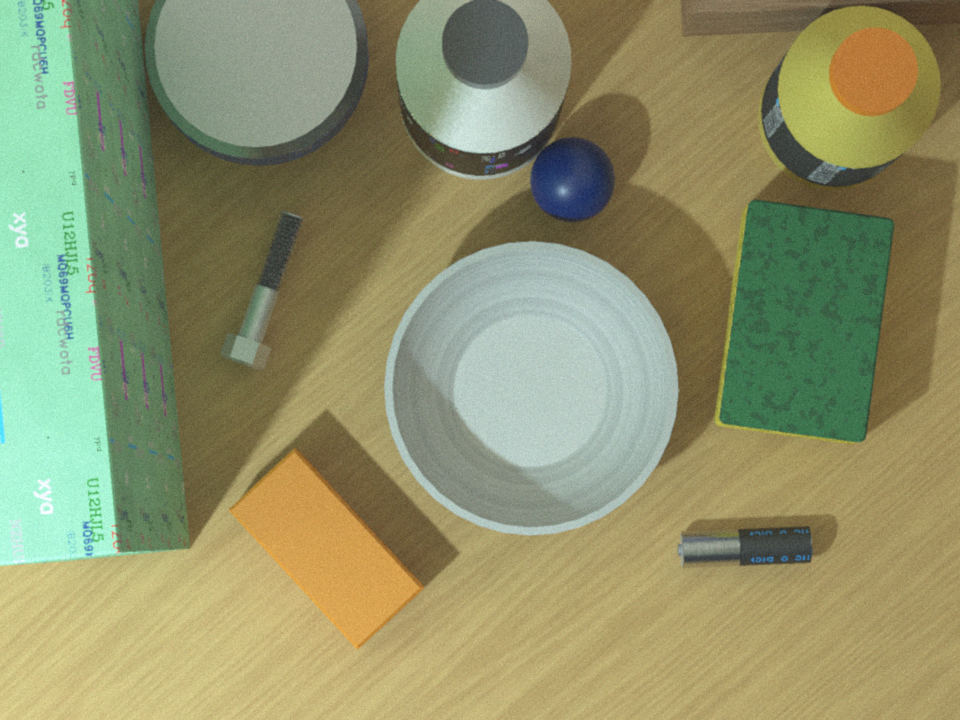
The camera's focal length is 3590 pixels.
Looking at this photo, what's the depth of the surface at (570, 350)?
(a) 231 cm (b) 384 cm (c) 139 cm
(c)
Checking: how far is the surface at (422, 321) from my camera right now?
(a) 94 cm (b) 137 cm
(b)
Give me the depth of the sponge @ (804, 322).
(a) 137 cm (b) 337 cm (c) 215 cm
(a)
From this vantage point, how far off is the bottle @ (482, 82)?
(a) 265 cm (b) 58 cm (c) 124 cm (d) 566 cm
(c)
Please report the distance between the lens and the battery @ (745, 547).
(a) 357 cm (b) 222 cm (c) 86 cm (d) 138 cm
(d)
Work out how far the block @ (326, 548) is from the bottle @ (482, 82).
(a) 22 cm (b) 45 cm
(a)
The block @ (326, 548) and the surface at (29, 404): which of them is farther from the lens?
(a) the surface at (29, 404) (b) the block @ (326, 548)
(b)
